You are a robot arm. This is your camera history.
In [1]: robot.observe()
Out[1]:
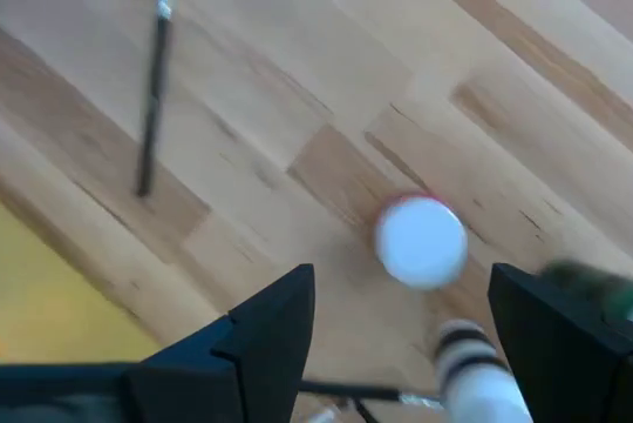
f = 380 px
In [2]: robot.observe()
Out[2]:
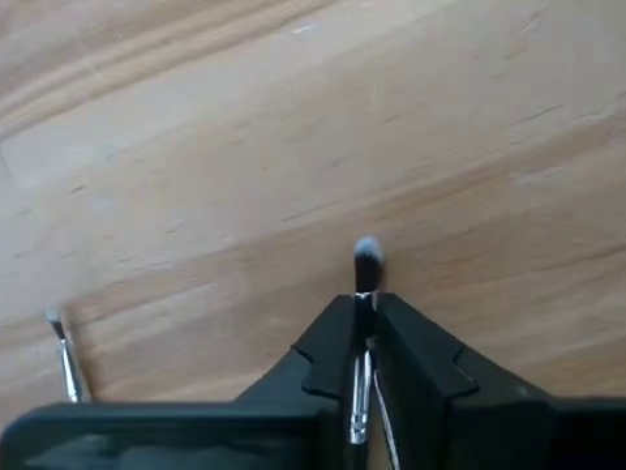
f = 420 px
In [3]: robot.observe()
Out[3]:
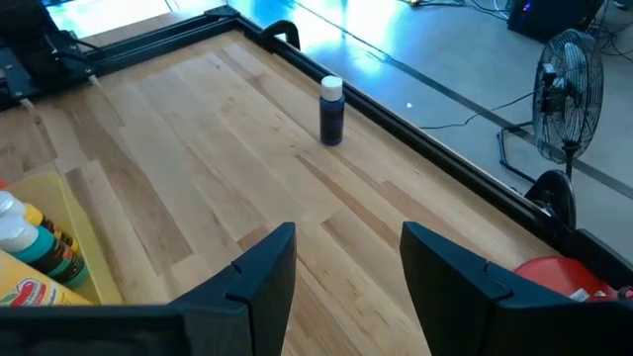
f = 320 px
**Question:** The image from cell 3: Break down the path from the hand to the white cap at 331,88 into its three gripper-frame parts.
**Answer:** 0 millimetres left, 19 millimetres up and 322 millimetres forward in the hand's frame.

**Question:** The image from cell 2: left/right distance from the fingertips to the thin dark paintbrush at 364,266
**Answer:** Maybe 2 millimetres left.

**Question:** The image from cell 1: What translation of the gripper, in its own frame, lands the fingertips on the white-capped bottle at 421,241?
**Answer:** 5 millimetres right, 6 millimetres up and 10 millimetres forward in the hand's frame.

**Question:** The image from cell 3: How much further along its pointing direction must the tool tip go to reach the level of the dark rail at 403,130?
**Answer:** 372 millimetres in the pointing direction.

